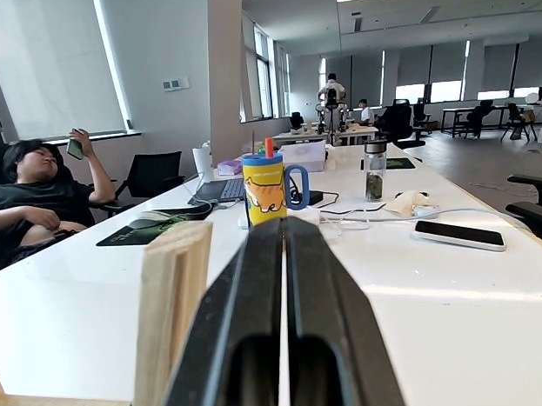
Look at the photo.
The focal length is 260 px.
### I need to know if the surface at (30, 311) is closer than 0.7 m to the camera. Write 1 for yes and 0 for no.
1

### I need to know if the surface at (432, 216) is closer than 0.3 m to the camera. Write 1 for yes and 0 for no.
0

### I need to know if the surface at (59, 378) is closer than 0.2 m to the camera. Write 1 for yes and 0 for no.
0

